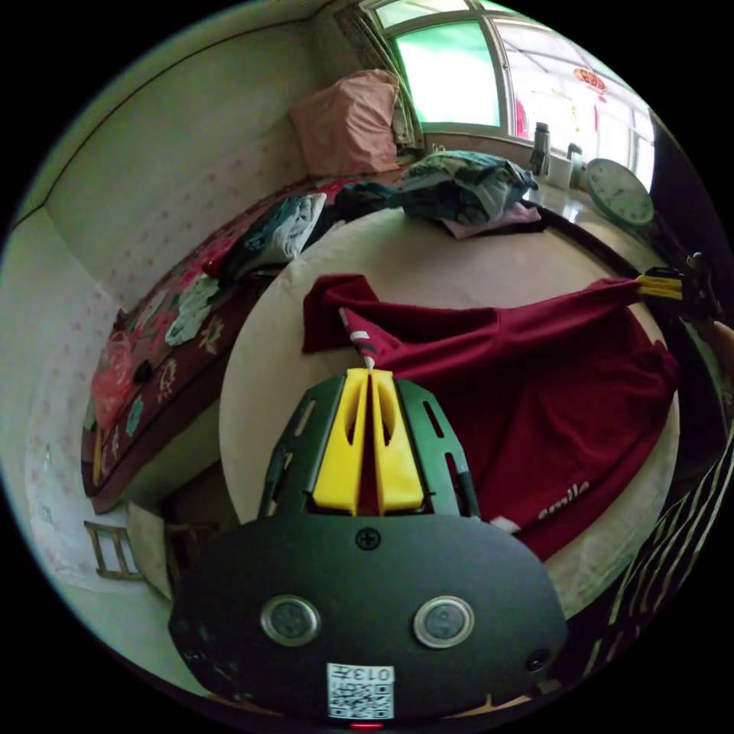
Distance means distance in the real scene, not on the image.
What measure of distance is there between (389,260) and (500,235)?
285mm

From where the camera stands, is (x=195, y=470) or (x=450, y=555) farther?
(x=195, y=470)

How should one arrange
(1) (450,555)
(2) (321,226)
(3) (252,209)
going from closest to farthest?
(1) (450,555), (2) (321,226), (3) (252,209)

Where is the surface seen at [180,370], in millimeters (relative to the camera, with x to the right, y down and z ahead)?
(-599, -4, 514)

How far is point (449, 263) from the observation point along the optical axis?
37.4 centimetres

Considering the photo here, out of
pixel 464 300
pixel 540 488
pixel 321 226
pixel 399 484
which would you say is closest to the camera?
pixel 399 484

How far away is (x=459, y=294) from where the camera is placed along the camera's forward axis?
0.332m

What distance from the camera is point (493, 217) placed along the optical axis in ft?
1.024

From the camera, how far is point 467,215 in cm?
34.3

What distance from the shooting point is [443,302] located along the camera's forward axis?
0.331m

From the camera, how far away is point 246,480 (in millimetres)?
259

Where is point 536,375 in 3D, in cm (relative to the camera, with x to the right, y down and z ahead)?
(21.4, 0.5, 22.8)

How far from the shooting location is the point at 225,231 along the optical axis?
1.241 metres

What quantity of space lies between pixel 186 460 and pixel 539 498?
121.0 centimetres

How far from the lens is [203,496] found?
950 millimetres

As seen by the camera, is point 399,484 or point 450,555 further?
point 399,484

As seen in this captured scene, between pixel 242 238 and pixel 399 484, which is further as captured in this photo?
pixel 242 238

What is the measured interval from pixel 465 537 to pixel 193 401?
77.1 cm

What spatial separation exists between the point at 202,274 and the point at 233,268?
1.843 ft

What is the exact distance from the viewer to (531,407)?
8.45 inches

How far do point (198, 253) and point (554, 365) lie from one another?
6.995 feet

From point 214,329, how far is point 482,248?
0.745m

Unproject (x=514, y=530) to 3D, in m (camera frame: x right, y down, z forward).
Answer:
(0.147, 0.162, 0.152)
